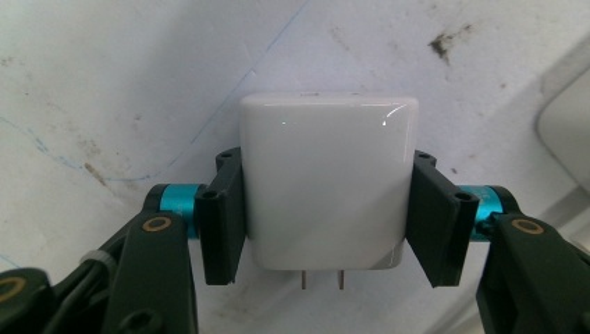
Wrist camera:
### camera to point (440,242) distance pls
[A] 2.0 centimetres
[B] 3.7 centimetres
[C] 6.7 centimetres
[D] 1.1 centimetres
[C]

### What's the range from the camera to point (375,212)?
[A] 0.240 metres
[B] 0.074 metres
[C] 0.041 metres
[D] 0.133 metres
[B]

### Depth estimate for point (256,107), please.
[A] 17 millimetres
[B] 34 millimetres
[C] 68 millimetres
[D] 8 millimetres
[C]

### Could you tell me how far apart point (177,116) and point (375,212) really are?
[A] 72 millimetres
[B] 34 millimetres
[A]

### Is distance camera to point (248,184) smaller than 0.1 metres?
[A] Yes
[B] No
[A]

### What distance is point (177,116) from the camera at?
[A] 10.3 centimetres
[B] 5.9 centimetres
[A]

